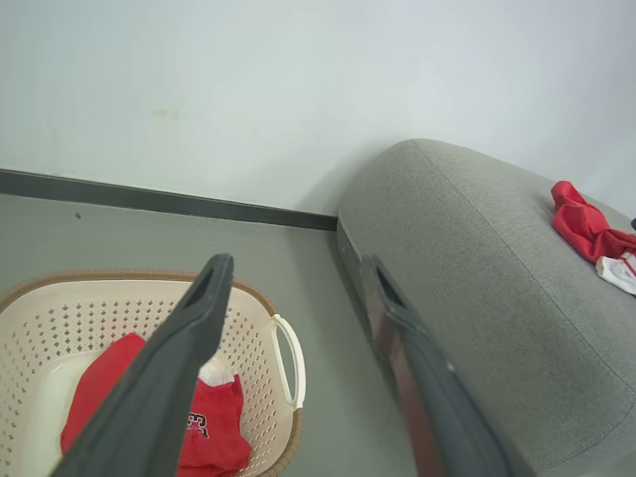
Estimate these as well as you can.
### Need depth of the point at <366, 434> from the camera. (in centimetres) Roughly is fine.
About 49 cm.

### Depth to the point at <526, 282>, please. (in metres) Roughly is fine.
About 0.40 m.

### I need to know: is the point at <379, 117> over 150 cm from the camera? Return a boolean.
False

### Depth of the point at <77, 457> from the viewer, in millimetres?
About 46 mm.

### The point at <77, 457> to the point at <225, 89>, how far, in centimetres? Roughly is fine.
About 52 cm.

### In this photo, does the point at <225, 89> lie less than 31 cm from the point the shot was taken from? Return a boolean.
False

